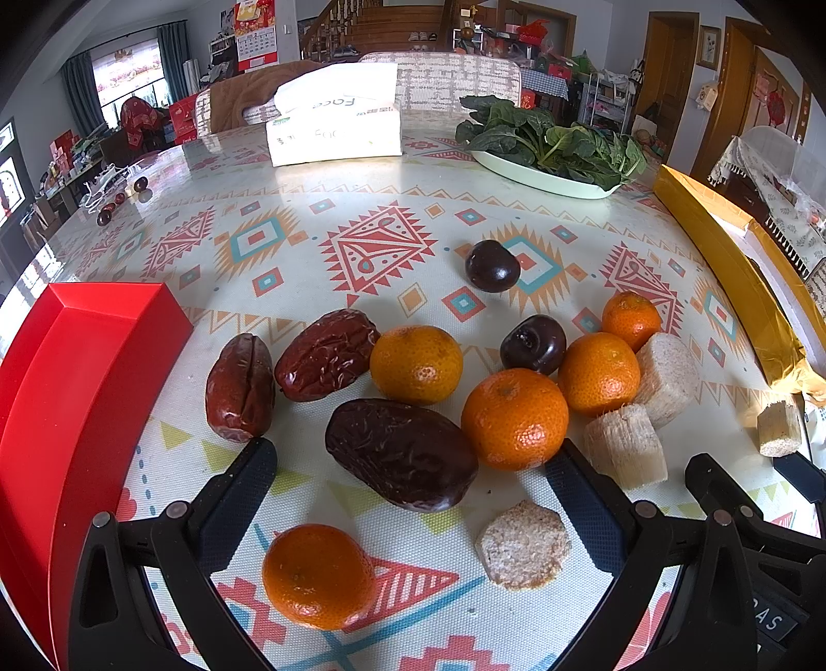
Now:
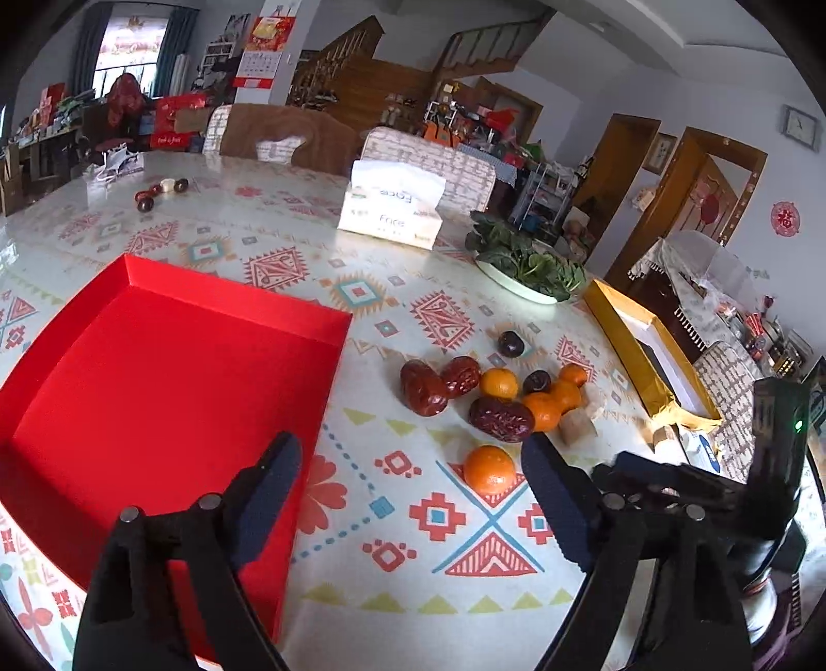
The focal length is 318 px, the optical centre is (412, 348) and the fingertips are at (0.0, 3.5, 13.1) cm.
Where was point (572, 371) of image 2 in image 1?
[628, 310]
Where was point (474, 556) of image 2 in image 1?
out of view
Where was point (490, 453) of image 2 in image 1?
[282, 560]
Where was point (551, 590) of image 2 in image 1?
out of view
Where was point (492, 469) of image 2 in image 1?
[284, 589]
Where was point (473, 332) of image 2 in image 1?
[428, 256]
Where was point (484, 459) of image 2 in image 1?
[277, 569]
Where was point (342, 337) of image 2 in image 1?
[172, 317]
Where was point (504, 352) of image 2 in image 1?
[481, 283]
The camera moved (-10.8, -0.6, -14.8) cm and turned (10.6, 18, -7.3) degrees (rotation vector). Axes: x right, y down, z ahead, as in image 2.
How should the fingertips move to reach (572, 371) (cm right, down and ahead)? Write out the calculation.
Match in image 1: (628, 310)
Lens distortion: large, but it has little effect on this depth
Without the rotation = (628, 310) rotated by (-10.6, -18, 7.3) degrees = (504, 389)
Disparity in x = 504 − 572 = -68 px
Pixels from centre = 504 − 412 = 92 px
Depth = (focal length × move right − pixels from centre × move ahead) ÷ disparity = (318 × (-10.8) − 92 × (-14.8)) ÷ (-68) = (-3434.4 − (-1361.6)) ÷ (-68) = -2072.8 ÷ (-68) = 30.5 cm
Right of the camera ≈ 17.0 cm
Down from the camera ≈ 2.5 cm
From the fingertips = (right, down, depth) − fingertips = (17.0, 2.5, 30.5) − (0.0, 3.5, 13.1) = (17.0, -1.0, 17.4) cm
If I closed now, would that point be between the fingertips? no
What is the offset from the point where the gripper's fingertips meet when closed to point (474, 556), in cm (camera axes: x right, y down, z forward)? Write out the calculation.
Match in image 1: out of view, so can't triangulate
Depth ≈ 16.2 cm
Right of the camera ≈ 3.8 cm
Down from the camera ≈ 12.8 cm
From the fingertips = (right, down, depth) − fingertips = (3.8, 12.8, 16.2) − (0.0, 3.5, 13.1) = (3.8, 9.3, 3.1) cm
If I closed now, would that point be between the fingertips? no
